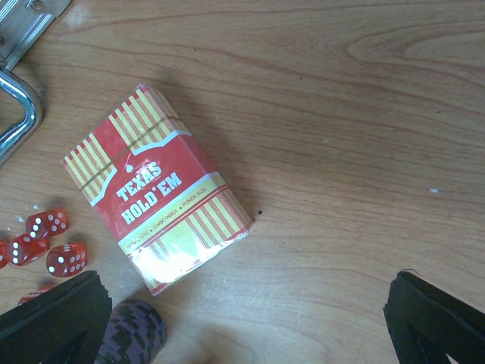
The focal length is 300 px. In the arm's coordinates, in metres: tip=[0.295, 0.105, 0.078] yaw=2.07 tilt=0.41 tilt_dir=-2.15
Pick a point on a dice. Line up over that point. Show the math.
Dice: at (66, 261)
Where the gripper would land: (272, 233)
Error right in the picture ≈ -0.119 m
Error up in the picture ≈ -0.020 m
Picture right, in the arm's axes = (cos(yaw), sin(yaw)) = (cos(2.07), sin(2.07)) = (-0.479, 0.878)
Picture up, in the arm's axes = (-sin(yaw), cos(yaw)) = (-0.878, -0.479)
Move = error right × picture right + error up × picture up = -0.119 × (-0.479, 0.878) + (-0.020) × (-0.878, -0.479) = (0.075, -0.095) m
New position = tip + move = (0.295, 0.105) + (0.075, -0.095) = (0.370, 0.010) m
Distance to move = √(0.075² + (-0.095)²) = 0.121 m
Lined up to begin with (within 0.02 m)? 0.121 ≥ 0.02, so no
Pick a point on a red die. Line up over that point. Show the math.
Red die: at (51, 223)
Where the gripper would land: (272, 233)
Error right in the picture ≈ -0.132 m
Error up in the picture ≈ 0.001 m
Picture right, in the arm's axes = (cos(yaw), sin(yaw)) = (cos(2.07), sin(2.07)) = (-0.479, 0.878)
Picture up, in the arm's axes = (-sin(yaw), cos(yaw)) = (-0.878, -0.479)
Move = error right × picture right + error up × picture up = -0.132 × (-0.479, 0.878) + 0.001 × (-0.878, -0.479) = (0.062, -0.116) m
New position = tip + move = (0.295, 0.105) + (0.062, -0.116) = (0.357, -0.011) m
Distance to move = √(0.062² + (-0.116)²) = 0.132 m
Lined up to begin with (within 0.02 m)? 0.132 ≥ 0.02, so no
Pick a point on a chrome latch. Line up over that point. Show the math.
Chrome latch: at (24, 18)
Where the gripper would land: (272, 233)
Error right in the picture ≈ -0.136 m
Error up in the picture ≈ 0.116 m
Picture right, in the arm's axes = (cos(yaw), sin(yaw)) = (cos(2.07), sin(2.07)) = (-0.479, 0.878)
Picture up, in the arm's axes = (-sin(yaw), cos(yaw)) = (-0.878, -0.479)
Move = error right × picture right + error up × picture up = -0.136 × (-0.479, 0.878) + 0.116 × (-0.878, -0.479) = (-0.037, -0.175) m
New position = tip + move = (0.295, 0.105) + (-0.037, -0.175) = (0.258, -0.070) m
Distance to move = √((-0.037)² + (-0.175)²) = 0.179 m
Lined up to begin with (within 0.02 m)? 0.179 ≥ 0.02, so no
